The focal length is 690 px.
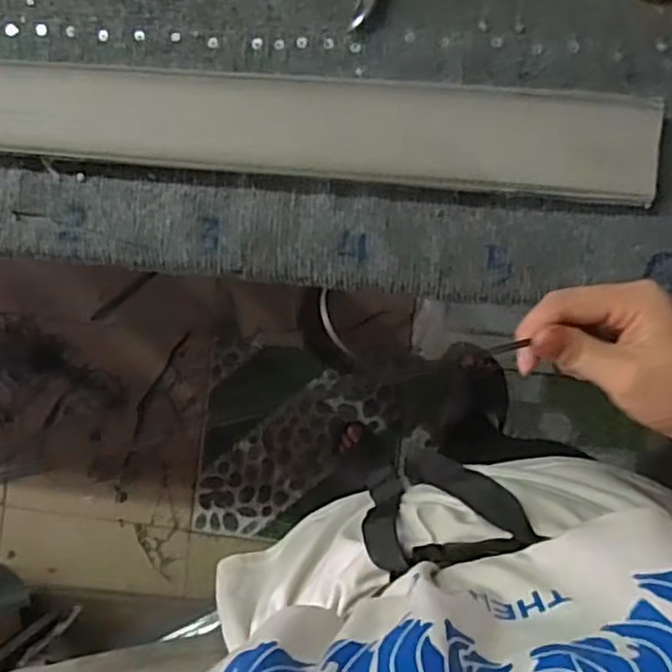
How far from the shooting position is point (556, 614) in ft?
0.94

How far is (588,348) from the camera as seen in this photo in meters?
0.36

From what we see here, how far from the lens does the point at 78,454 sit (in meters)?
1.38

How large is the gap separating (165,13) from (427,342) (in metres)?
0.92

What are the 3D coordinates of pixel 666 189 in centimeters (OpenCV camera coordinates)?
(21.2, -9.2, 45.7)

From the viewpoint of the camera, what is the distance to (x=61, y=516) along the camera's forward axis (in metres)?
1.35

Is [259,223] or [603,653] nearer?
[603,653]

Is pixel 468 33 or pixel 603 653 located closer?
pixel 603 653

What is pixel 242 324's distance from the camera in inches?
53.96

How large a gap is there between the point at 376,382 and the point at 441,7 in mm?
928

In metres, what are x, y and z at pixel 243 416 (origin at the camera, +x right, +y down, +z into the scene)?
(-0.188, 0.168, 1.368)

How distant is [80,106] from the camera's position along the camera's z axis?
1.563 feet

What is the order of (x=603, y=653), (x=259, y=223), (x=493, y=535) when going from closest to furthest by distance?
1. (x=603, y=653)
2. (x=493, y=535)
3. (x=259, y=223)

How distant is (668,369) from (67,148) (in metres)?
0.40

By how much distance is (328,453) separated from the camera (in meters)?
1.34

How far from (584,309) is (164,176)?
0.29m

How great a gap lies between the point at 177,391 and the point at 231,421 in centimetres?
12.6

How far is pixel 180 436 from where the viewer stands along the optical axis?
1.37 meters

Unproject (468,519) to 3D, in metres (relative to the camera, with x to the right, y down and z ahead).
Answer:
(0.078, 0.110, 0.404)

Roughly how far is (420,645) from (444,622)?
18 mm

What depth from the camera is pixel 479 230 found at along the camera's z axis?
1.524ft

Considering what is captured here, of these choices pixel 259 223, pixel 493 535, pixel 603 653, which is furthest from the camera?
pixel 259 223
